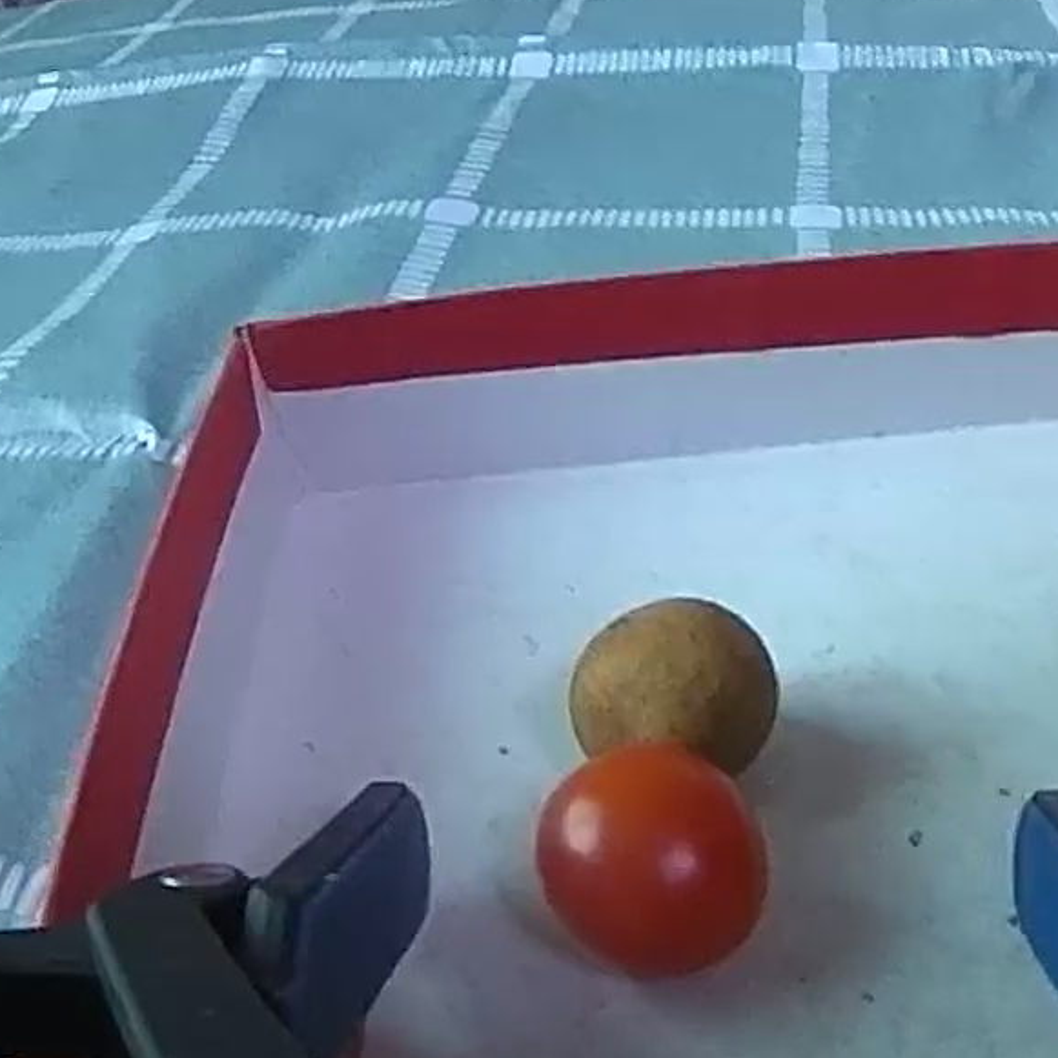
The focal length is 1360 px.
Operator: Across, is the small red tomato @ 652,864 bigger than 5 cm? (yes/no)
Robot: No
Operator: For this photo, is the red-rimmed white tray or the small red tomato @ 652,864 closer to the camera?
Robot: The small red tomato
